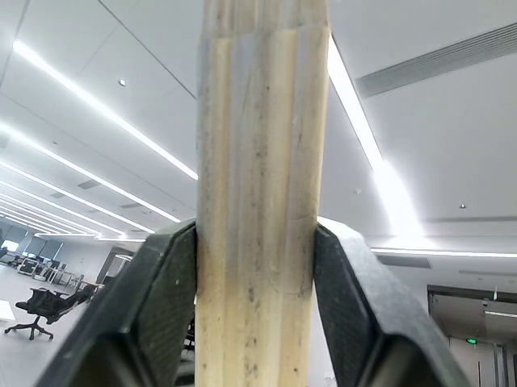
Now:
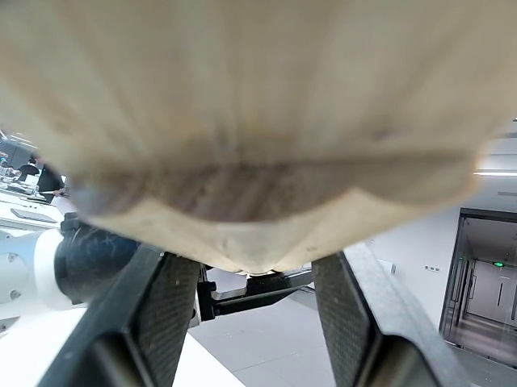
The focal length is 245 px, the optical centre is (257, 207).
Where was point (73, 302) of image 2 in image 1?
out of view
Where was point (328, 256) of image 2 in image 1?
on the gripper
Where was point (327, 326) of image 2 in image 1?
on the gripper
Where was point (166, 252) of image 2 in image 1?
on the gripper
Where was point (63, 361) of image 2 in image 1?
on the gripper
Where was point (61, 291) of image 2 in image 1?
out of view
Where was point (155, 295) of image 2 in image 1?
on the gripper
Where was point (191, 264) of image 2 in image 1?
on the gripper
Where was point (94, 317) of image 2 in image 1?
on the gripper
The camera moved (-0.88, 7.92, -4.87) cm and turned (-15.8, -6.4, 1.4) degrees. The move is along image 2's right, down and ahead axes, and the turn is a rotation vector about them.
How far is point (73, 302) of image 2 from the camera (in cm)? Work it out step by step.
Same point in image 1: out of view, so can't triangulate
Depth by eye ≈ 20.1 cm
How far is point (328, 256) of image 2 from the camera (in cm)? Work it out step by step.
Same point in image 1: it moves with the camera, so can't triangulate
Depth by eye ≈ 7.6 cm
